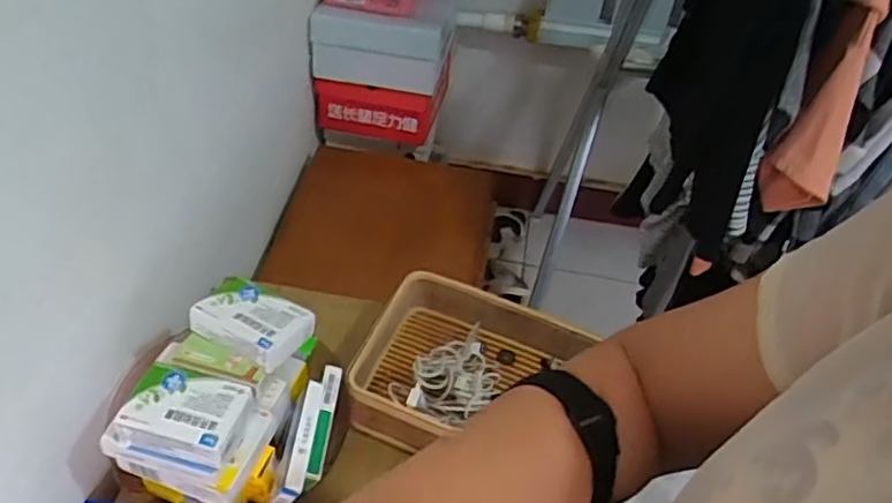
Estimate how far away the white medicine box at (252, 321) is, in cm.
70.9
